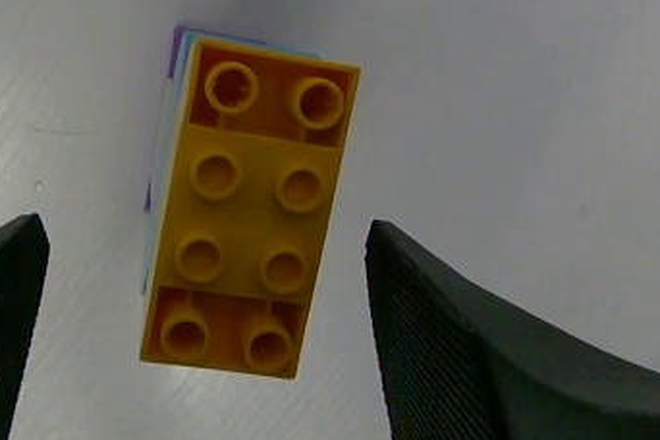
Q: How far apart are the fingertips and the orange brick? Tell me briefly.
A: roughly 14 mm
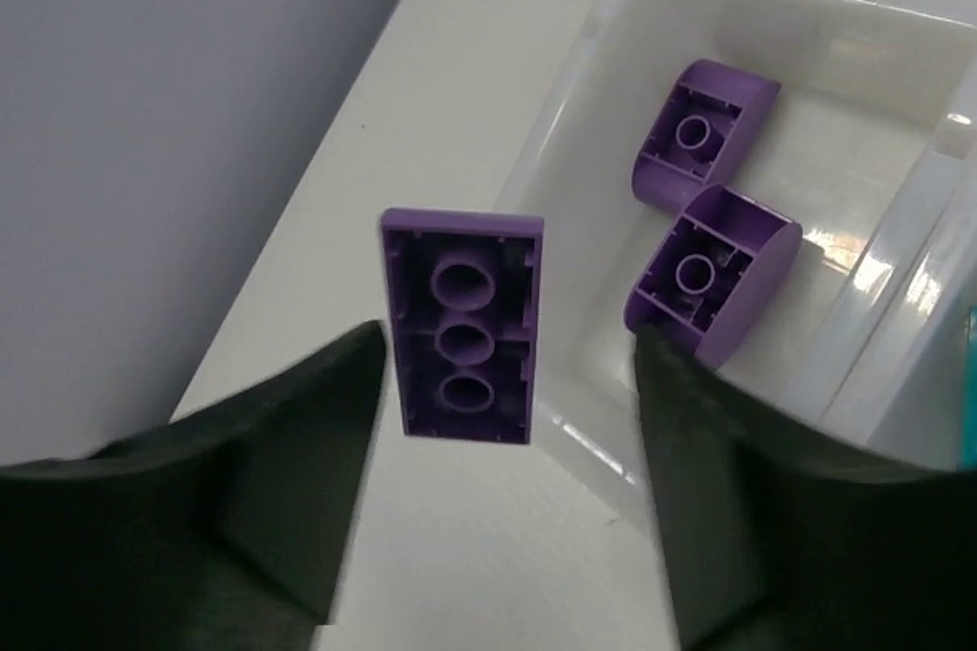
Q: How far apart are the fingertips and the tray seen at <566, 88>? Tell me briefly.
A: roughly 95 mm
